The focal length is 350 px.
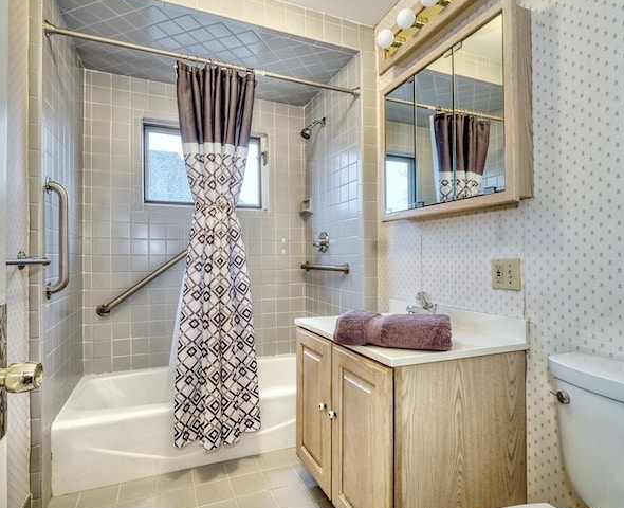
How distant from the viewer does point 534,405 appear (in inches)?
47.1

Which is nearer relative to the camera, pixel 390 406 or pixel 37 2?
pixel 390 406

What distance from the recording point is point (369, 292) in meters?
2.02

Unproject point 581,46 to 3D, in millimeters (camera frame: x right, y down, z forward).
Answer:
(795, -615, 1052)

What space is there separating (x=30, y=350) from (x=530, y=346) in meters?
1.91

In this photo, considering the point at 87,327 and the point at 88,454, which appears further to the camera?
the point at 87,327

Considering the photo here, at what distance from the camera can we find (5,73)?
1.65ft

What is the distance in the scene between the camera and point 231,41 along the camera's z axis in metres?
1.95

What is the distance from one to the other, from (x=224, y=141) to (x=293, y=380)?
5.68 ft

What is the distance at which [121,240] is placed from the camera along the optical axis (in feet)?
7.46

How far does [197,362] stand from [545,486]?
147cm

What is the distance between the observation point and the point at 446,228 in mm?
1543

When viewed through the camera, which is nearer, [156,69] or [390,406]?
[390,406]

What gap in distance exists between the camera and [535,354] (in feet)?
3.93

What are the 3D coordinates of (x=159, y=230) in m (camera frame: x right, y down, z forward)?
(-1.04, -0.16, 2.36)

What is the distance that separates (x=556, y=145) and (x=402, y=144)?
726 mm

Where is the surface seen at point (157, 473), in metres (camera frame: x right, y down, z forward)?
(-0.77, 1.08, 1.74)

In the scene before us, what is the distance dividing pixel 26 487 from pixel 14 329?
0.67m

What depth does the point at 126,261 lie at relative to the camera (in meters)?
2.29

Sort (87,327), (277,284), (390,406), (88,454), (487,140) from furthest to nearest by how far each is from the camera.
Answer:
1. (277,284)
2. (87,327)
3. (88,454)
4. (487,140)
5. (390,406)

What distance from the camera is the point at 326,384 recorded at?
1407 millimetres

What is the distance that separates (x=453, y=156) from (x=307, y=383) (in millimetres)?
1151

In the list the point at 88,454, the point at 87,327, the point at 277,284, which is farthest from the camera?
the point at 277,284
